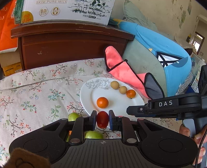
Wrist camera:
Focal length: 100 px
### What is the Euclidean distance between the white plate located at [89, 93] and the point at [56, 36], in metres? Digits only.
0.204

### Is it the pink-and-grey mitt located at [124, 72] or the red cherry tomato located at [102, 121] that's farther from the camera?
pink-and-grey mitt

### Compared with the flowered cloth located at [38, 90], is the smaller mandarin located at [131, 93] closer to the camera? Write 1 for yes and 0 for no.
0

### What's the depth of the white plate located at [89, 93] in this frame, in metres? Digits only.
0.269

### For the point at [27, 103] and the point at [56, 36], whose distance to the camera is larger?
point at [56, 36]

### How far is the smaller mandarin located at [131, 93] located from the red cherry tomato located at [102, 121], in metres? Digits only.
0.187

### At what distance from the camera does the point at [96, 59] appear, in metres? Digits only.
0.371

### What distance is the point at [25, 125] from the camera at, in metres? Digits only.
0.149

